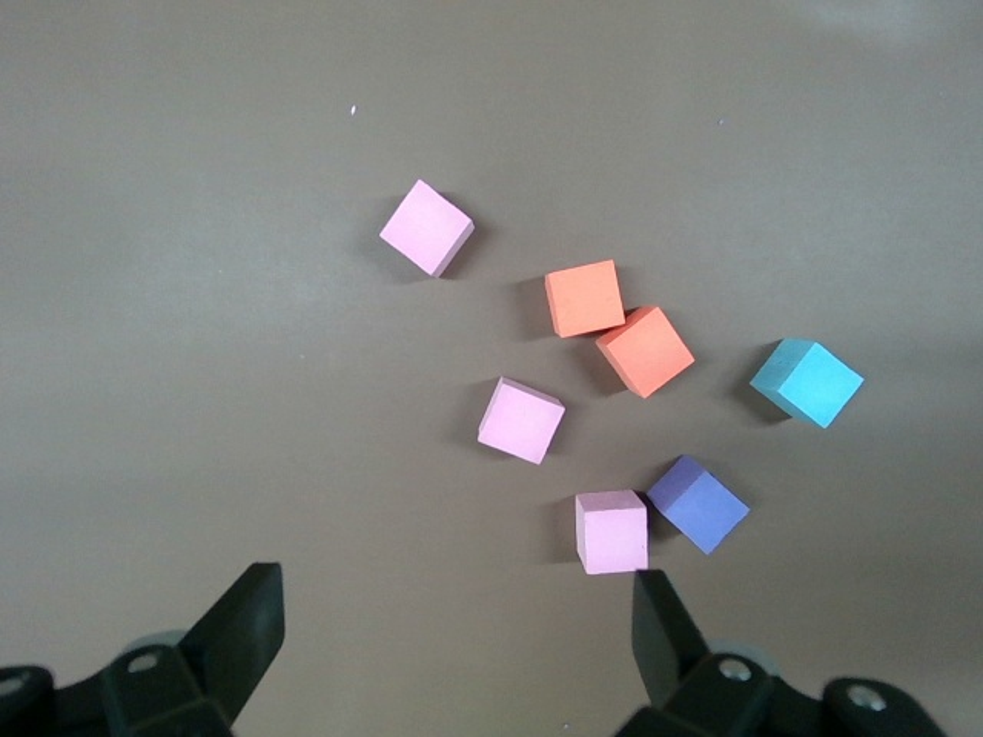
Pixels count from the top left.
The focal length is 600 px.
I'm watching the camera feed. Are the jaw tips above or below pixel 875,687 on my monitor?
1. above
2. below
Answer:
1.
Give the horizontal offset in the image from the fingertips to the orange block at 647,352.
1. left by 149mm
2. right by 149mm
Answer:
2.
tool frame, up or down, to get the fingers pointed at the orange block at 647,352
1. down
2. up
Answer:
2.
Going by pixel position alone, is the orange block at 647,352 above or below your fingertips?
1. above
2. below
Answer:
1.
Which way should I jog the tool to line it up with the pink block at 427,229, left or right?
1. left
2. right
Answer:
1.
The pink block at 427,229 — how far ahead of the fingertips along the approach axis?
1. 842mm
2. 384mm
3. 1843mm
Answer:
2.
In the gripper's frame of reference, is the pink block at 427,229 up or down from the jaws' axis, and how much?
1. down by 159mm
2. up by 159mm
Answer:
2.
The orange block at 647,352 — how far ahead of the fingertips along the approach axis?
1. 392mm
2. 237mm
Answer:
1.
